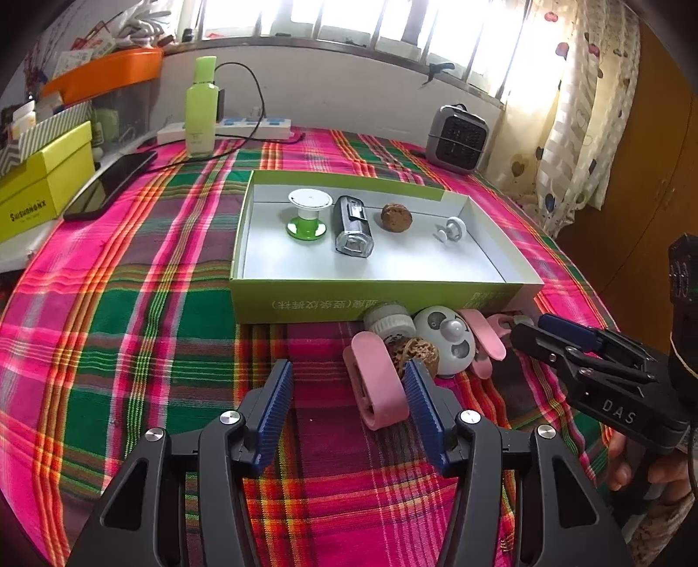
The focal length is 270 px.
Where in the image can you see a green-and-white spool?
[308, 214]

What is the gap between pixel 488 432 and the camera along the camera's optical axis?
0.07 meters

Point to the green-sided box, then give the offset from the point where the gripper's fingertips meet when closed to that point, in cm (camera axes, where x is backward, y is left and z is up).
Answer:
(306,303), offset (-1.4, 2.3, 3.1)

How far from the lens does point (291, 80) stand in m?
0.47

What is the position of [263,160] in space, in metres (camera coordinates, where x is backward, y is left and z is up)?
(-0.319, 0.116, 0.185)

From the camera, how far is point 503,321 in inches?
6.81

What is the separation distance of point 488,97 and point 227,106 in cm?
71.8

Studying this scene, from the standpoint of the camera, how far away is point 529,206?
2.170ft

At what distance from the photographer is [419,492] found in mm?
104

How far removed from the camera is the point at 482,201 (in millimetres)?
394

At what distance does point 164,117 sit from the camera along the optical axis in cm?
42.9

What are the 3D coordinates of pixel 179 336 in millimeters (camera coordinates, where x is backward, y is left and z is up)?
(-134, 100, -23)

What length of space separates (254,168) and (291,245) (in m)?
0.17

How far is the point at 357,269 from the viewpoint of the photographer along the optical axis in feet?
0.66

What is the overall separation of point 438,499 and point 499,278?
0.21m

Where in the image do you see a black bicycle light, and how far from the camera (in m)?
(351,227), 0.203 m

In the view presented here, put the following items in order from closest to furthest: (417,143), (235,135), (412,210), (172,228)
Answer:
(172,228) < (412,210) < (235,135) < (417,143)

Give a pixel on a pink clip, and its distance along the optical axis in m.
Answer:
[375,388], 0.118 m

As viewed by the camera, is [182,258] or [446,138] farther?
[446,138]

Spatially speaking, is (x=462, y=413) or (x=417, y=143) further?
(x=417, y=143)

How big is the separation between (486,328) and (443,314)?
0.107 feet

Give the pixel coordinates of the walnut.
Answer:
[415,352]

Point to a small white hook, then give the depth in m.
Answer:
(452,229), 0.252 m
